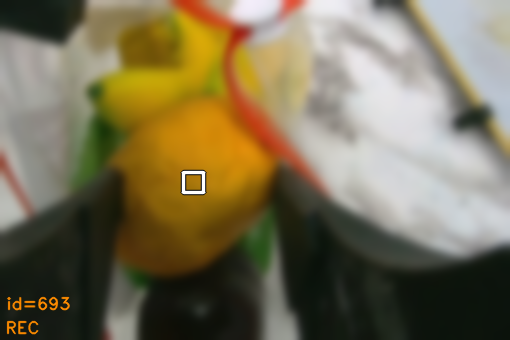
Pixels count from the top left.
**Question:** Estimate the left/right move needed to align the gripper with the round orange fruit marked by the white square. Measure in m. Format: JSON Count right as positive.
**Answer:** {"right_m": -0.001}

